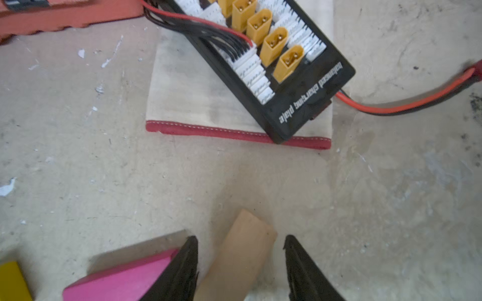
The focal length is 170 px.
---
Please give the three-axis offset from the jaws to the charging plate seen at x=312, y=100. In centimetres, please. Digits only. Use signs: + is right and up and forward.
5, 7, 5
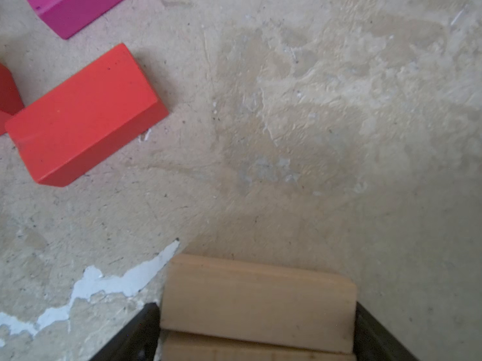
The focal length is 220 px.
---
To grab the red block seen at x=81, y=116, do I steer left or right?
left
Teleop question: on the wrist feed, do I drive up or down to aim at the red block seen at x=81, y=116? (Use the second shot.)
up
